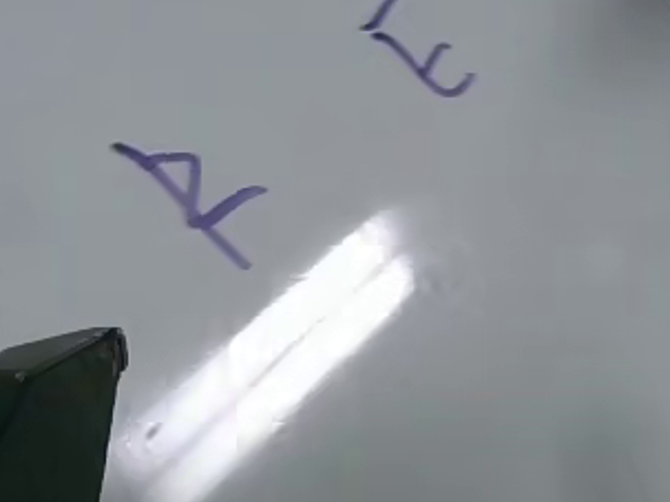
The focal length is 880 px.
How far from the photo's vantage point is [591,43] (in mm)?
213

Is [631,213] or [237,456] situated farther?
[631,213]

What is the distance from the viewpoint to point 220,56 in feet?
0.61

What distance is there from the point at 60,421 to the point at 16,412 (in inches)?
0.43

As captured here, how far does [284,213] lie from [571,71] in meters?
0.08

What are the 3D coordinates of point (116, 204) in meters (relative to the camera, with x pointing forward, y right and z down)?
(0.164, -0.041, -0.009)

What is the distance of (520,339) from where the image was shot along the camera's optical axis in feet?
0.56

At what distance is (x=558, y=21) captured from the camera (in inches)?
8.43

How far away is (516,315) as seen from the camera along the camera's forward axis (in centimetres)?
17.2

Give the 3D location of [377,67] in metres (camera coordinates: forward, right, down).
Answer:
(0.196, 0.009, -0.041)

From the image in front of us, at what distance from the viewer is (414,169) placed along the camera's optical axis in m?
0.18

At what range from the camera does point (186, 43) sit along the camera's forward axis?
0.612ft

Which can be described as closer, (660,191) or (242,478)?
(242,478)

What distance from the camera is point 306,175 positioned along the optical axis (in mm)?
178

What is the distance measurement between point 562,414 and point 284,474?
5.4 cm

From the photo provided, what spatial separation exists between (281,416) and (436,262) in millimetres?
46

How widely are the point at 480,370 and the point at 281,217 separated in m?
0.05

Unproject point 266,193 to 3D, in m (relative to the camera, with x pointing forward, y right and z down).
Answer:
(0.174, -0.014, -0.011)

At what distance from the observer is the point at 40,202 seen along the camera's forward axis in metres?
0.16

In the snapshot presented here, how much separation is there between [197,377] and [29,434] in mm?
76
